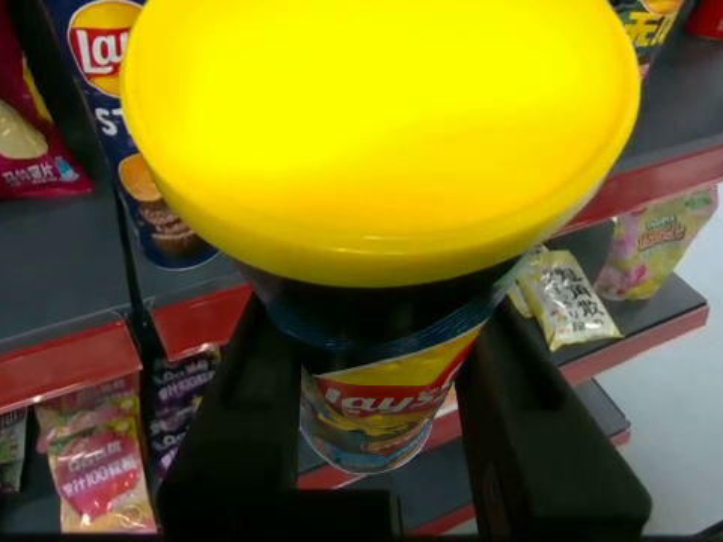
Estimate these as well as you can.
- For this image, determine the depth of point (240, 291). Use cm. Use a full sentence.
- The depth of point (240, 291) is 34.7 centimeters.
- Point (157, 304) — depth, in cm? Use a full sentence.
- Measured from the camera, point (157, 304) is 33.4 centimeters away.
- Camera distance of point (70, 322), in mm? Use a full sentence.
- From where the picture was taken, point (70, 322) is about 322 millimeters away.
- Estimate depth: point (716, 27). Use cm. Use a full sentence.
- The camera is separated from point (716, 27) by 65.9 centimeters.
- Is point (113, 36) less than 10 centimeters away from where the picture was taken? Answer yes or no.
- No.
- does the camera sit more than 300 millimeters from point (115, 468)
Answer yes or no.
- Yes.
